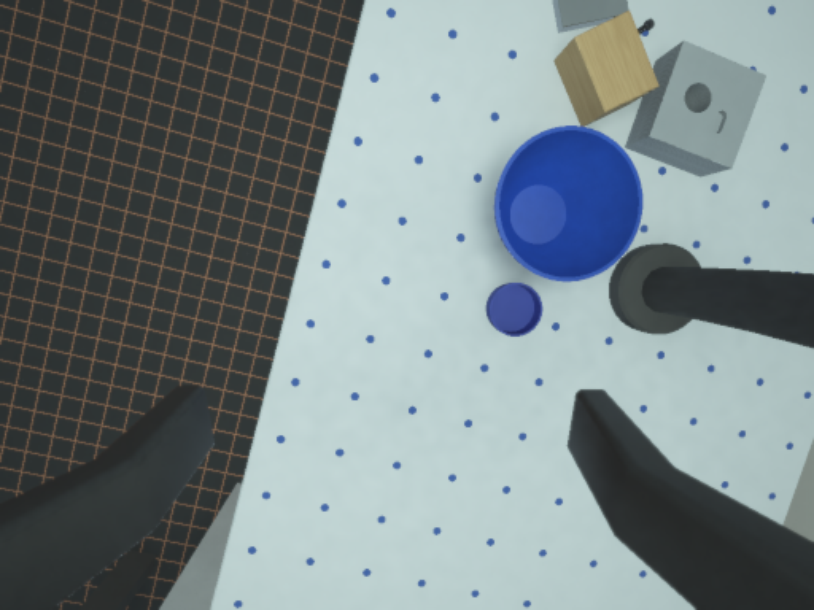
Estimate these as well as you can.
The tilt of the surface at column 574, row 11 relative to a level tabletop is 0 deg.
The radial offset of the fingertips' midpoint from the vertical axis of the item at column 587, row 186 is 18.1 cm.
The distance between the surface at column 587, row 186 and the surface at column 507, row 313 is 13.8 cm.
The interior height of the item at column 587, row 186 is 6.6 cm.
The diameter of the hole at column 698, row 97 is 2.6 cm.
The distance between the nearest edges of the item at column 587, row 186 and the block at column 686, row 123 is 5.2 cm.
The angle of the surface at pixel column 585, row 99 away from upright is 0 deg.
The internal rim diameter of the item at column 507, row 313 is 4.8 cm.
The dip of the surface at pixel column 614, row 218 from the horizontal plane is 67 deg.
